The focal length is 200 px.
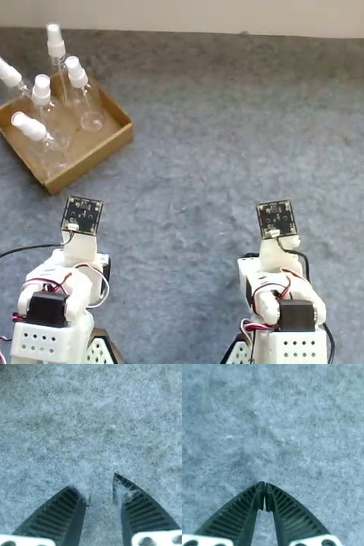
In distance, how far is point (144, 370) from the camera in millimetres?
135

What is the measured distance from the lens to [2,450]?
5.63 inches

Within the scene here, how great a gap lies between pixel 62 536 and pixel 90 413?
0.270 ft

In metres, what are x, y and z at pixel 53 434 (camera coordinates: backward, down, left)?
(-0.140, -0.014, 0.026)

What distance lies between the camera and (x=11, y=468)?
142mm

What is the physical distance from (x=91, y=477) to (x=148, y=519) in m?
0.051

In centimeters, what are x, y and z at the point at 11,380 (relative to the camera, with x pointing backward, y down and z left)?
(-14.5, -5.3, 5.6)

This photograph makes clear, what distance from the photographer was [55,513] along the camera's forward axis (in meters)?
0.098

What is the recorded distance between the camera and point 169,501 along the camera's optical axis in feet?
0.423

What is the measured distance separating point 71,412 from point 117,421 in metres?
0.032

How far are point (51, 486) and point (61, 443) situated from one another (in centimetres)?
3.0

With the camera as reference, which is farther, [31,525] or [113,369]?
[113,369]

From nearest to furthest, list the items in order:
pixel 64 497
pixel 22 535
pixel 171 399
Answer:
pixel 22 535 → pixel 64 497 → pixel 171 399

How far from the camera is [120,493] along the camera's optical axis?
0.374 feet

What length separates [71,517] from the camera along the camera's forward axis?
0.098 metres

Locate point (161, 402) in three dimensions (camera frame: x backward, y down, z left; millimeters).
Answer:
(-133, -35, -47)

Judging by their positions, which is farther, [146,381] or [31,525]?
[146,381]

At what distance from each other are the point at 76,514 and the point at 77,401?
76mm

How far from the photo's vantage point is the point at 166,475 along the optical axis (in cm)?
13.0

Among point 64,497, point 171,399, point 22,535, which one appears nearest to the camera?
point 22,535

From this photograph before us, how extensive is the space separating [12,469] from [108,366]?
97mm

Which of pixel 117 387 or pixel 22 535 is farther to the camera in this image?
pixel 117 387

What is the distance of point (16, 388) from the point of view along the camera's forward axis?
5.68 inches
